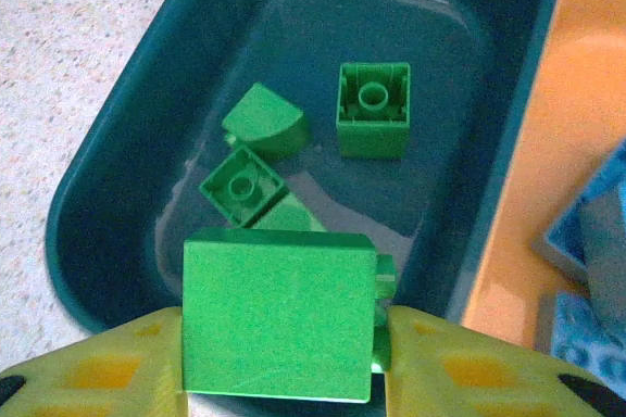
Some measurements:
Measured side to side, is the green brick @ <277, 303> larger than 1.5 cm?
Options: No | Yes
Yes
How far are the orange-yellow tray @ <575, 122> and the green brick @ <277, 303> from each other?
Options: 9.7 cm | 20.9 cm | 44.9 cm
20.9 cm
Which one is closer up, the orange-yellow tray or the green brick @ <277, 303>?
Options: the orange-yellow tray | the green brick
the green brick
